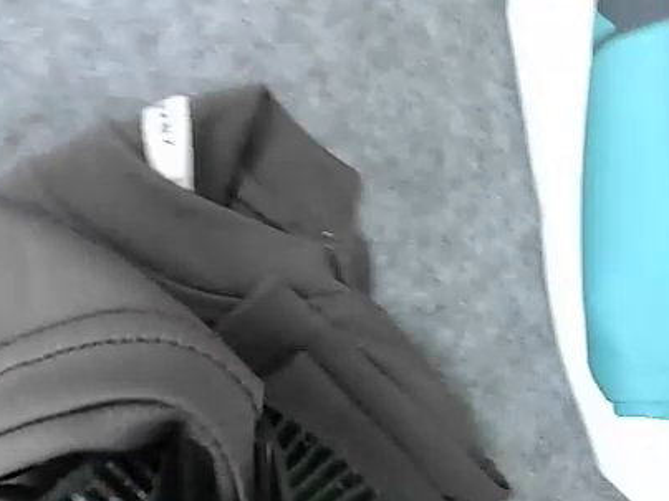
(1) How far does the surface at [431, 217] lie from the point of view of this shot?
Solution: ~24.9 centimetres
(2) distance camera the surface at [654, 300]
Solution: ~21.4 centimetres
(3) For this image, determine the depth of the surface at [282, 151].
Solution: ~22.0 centimetres
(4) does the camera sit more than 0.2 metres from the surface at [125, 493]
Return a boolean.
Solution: false
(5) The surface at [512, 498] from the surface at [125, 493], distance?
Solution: ~16.2 centimetres
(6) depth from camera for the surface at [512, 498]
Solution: ~23.2 centimetres
